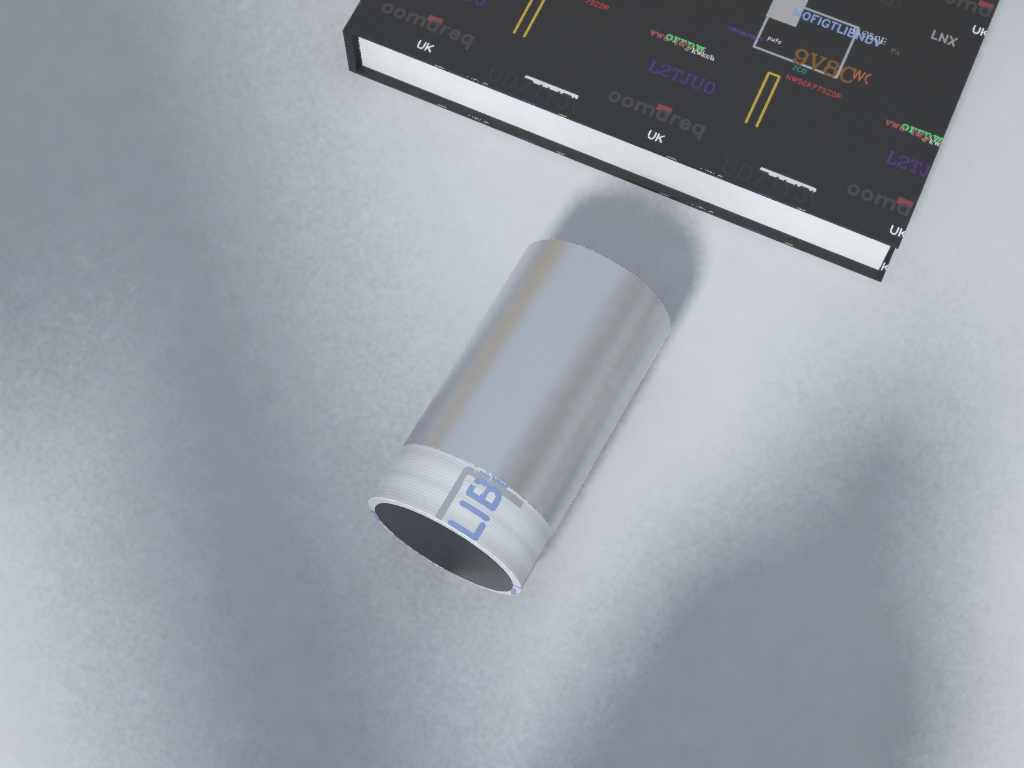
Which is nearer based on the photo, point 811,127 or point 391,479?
point 391,479

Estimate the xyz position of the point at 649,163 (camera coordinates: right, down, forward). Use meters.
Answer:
(0.029, -0.047, 0.332)

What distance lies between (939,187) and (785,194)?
42 millimetres

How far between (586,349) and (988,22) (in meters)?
0.123

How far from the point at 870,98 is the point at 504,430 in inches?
4.44

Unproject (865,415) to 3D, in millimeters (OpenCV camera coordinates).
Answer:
(72, 6, 318)

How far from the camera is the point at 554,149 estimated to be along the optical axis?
34.0 centimetres

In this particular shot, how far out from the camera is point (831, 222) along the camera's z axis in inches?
12.49

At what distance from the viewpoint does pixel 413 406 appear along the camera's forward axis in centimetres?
31.8

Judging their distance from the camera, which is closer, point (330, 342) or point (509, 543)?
point (509, 543)

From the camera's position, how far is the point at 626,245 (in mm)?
333

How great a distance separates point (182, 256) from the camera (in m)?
0.331

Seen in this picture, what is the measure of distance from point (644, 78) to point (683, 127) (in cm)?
1.4

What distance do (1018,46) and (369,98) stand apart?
0.482 ft

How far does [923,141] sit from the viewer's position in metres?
0.324

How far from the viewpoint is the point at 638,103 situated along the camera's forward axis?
32.7 centimetres

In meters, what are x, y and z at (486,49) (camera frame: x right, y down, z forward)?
(-0.005, -0.071, 0.332)

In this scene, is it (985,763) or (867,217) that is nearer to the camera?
(985,763)

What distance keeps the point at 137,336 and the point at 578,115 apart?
10.3 cm

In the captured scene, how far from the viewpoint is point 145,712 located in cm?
29.5

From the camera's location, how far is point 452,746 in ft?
0.960
